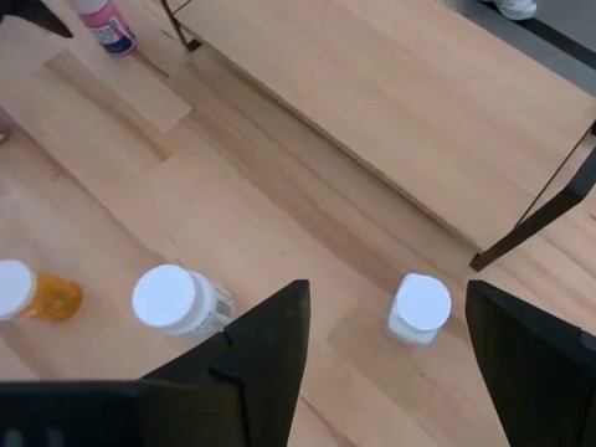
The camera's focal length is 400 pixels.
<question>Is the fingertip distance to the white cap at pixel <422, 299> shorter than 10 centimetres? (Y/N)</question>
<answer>N</answer>
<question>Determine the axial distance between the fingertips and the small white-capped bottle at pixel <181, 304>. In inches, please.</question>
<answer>Approximately 5.6 inches.</answer>
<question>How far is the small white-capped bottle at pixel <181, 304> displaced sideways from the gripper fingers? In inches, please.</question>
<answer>Around 5.0 inches to the left.</answer>
